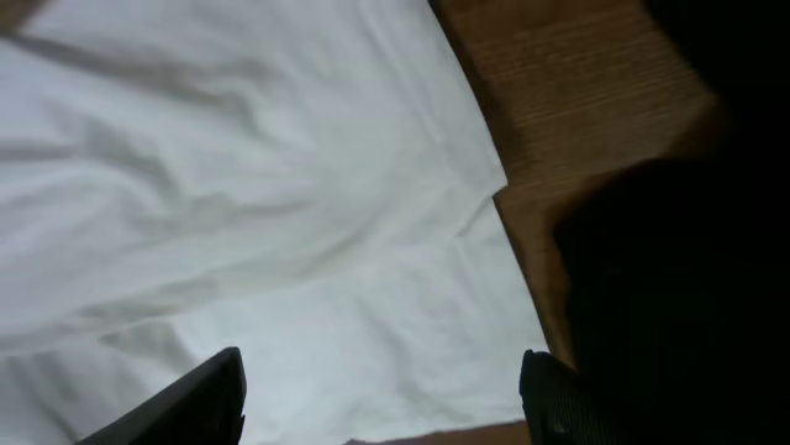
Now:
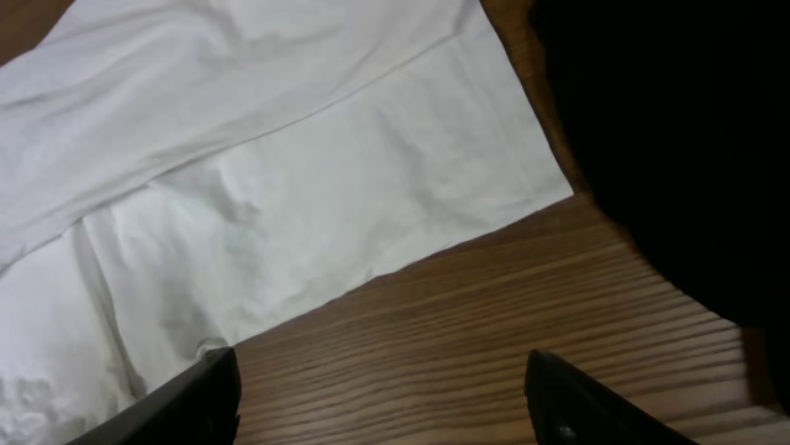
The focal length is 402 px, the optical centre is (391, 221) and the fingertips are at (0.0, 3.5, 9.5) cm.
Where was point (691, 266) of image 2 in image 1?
out of view
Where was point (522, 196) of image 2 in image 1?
[516, 400]
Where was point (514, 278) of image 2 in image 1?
out of view
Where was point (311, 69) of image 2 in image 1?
[275, 245]
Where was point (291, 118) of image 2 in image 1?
[252, 292]
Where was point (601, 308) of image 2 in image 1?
out of view
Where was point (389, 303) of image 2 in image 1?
out of view
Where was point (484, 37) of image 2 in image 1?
[494, 244]
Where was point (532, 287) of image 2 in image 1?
out of view
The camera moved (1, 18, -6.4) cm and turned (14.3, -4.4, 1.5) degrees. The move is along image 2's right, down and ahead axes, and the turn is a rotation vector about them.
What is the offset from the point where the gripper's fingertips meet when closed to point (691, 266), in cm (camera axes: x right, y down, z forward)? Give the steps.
Match in image 1: out of view, so can't triangulate
Depth by eye: about 24.9 cm
Right of the camera: about 18.9 cm
Down from the camera: about 2.8 cm
From the fingertips = (right, down, depth) - fingertips = (18.9, 2.8, 24.9) - (0.0, 3.5, 9.5) = (18.9, -0.7, 15.4) cm
Is that point where the fingertips would close? no
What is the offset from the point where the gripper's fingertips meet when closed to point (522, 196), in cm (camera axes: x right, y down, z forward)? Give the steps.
Match in image 1: (516, 400)
Lens distortion: small
With the camera's turn undone = (516, 400) rotated by (-14.3, 4.4, -1.5) degrees = (582, 542)
Shift in y = 542 - 196 = 346 px
Pixels from centre = 542 - 221 = 321 px
Depth = (focal length * move down - pixels from centre * move ahead) / shift = (402 * 18 - 321 * (-6.4)) / 346 = (7236 - (-2054.4)) / 346 = 9290.4 / 346 = 26.9 cm
Right of the camera = (x - centre x) * depth / focal length = (522 - 391) * 26.9 / 402 = 8.8 cm
Down from the camera = (y - centre y) * depth / focal length = (196 - 221) * 26.9 / 402 = -1.7 cm
From the fingertips = (right, down, depth) - fingertips = (8.8, -1.7, 26.9) - (0.0, 3.5, 9.5) = (8.8, -5.2, 17.4) cm
Is that point where the fingertips would close? no
